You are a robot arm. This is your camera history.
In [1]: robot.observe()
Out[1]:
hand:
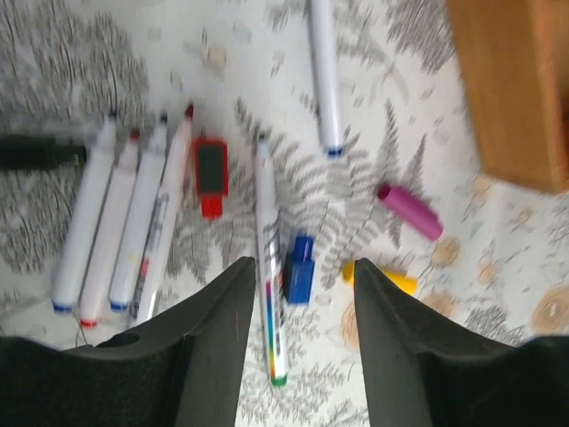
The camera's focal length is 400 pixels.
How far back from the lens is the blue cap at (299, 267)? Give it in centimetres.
Estimated at 18.8 cm.
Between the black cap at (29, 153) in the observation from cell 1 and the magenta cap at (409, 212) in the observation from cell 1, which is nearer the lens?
Pretty sure it's the black cap.
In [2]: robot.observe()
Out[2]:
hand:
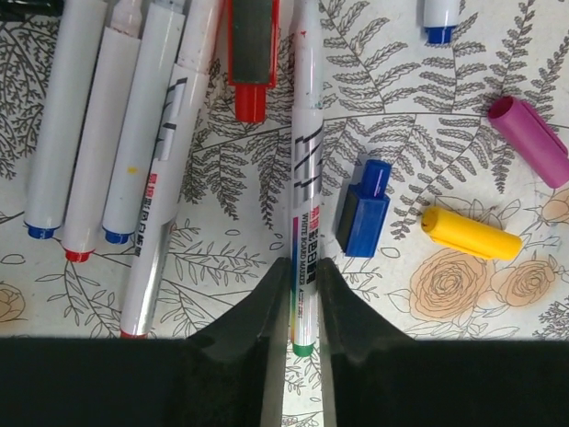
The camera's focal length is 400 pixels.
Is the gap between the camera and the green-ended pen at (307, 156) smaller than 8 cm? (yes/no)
no
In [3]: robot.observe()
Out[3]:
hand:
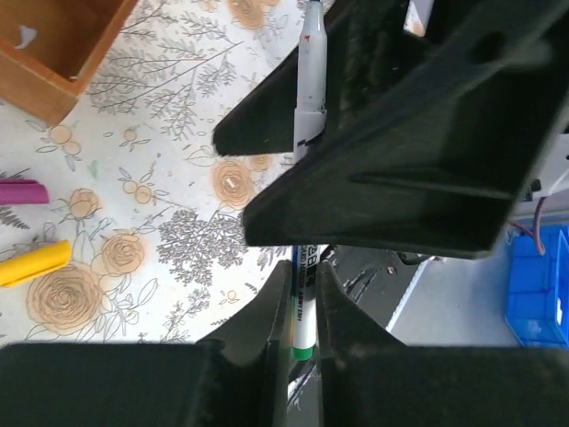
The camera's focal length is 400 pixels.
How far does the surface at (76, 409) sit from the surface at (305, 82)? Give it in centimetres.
Close to 11.0 cm.
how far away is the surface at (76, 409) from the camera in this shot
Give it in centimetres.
I'd estimate 3.1 cm.
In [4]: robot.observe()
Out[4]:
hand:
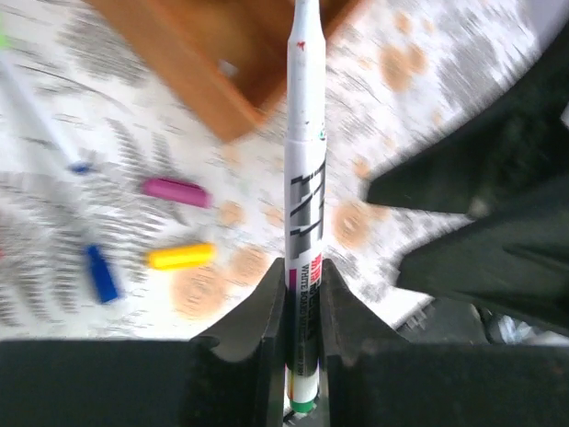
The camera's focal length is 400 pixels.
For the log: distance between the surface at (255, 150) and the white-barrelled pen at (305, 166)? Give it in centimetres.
They're about 21.0 cm apart.
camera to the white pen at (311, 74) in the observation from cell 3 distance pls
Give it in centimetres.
Around 12.3 cm.
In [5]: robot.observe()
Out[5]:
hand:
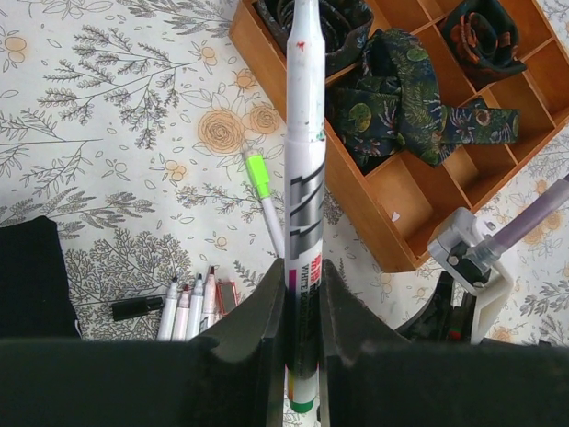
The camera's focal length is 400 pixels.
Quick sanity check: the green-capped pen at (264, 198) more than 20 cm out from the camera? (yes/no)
yes
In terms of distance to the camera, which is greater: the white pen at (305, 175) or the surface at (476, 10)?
The surface at (476, 10) is further.
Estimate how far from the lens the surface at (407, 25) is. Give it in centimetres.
39.8 cm.
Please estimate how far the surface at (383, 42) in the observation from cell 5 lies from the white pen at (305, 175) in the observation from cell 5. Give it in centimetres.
Close to 27.7 cm.
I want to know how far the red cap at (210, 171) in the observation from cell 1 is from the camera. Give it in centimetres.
16.5 cm.
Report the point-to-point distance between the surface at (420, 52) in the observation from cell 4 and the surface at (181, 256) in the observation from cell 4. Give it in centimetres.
Somewhere around 33.8 cm.
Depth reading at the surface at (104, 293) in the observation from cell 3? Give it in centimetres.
Its depth is about 25.5 cm.
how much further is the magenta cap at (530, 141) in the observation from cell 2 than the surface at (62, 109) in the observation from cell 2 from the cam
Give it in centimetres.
Around 2.2 cm deeper.
